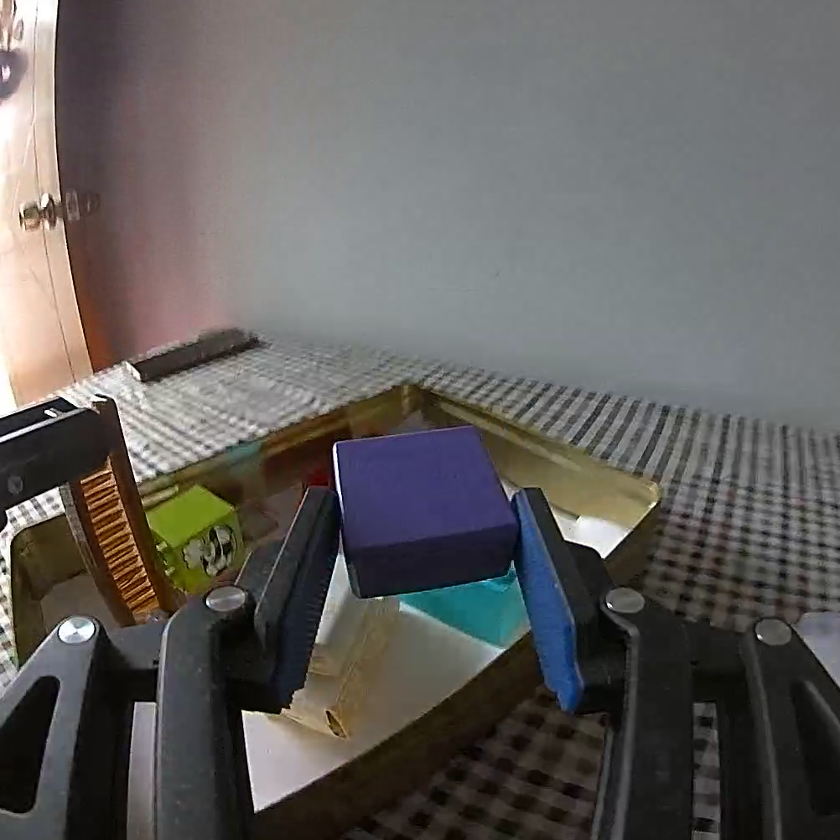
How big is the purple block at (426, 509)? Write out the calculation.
Actual size ≈ 3.3 cm
Edge pixels: (342, 521), (506, 499)
Size in the image = √((506 - 342)² + (521 - 499)²) = 165 px
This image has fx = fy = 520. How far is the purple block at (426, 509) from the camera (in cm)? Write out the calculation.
Depth = focal length · actual size / size in the image = 520 · 3.3 / 165 = 10.4 cm
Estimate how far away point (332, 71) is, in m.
0.489
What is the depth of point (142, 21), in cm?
61.2
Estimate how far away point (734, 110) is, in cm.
31.3
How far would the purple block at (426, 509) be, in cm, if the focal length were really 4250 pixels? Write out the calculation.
Depth = focal length · actual size / size in the image = 4250 · 3.3 / 165 = 85.0 cm
